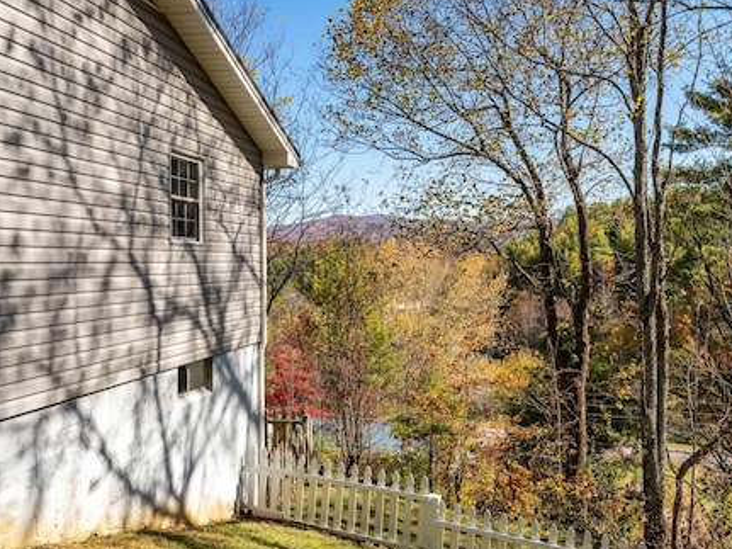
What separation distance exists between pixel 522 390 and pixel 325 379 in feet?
23.1

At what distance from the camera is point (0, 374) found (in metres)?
5.38

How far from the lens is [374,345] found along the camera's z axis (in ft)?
61.5

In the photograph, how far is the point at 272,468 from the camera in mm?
9824

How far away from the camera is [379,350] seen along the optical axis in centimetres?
1909

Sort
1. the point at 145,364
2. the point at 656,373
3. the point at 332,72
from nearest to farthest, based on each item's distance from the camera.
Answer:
the point at 145,364 → the point at 656,373 → the point at 332,72

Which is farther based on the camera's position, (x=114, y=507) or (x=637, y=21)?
(x=637, y=21)

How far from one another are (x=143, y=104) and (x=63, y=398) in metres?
3.64

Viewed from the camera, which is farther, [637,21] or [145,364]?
[637,21]

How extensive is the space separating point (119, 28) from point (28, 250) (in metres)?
3.09

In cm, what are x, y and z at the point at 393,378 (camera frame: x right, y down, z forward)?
(88, 335, 1977)

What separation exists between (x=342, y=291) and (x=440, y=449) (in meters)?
5.57

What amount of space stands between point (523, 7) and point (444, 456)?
40.0 feet

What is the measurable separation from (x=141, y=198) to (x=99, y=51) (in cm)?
171

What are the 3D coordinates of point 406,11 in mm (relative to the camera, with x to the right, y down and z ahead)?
(949, -6097, 14101)

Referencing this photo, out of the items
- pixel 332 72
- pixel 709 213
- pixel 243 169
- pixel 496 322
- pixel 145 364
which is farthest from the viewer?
pixel 496 322

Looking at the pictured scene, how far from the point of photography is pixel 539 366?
21.7 m

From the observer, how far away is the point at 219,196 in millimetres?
9558

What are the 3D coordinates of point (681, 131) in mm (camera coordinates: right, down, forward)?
(8512, -3841, 16307)

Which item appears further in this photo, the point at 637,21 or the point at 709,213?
the point at 709,213

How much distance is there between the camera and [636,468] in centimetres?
1785

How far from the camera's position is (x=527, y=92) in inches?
538

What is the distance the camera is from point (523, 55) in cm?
1304
